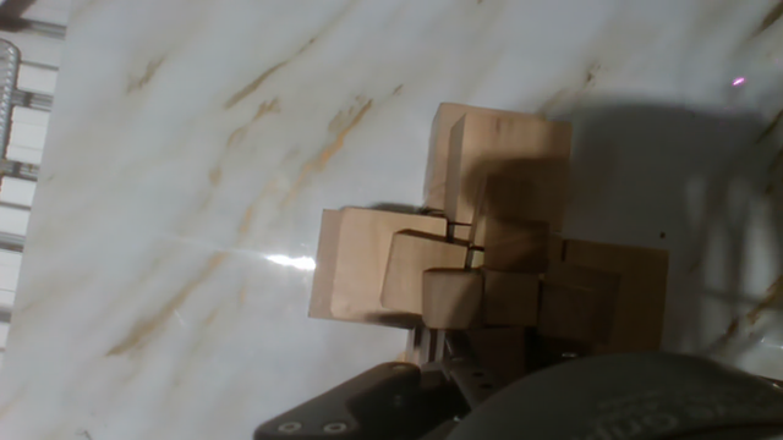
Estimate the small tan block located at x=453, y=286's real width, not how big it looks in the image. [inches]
0.8 inches

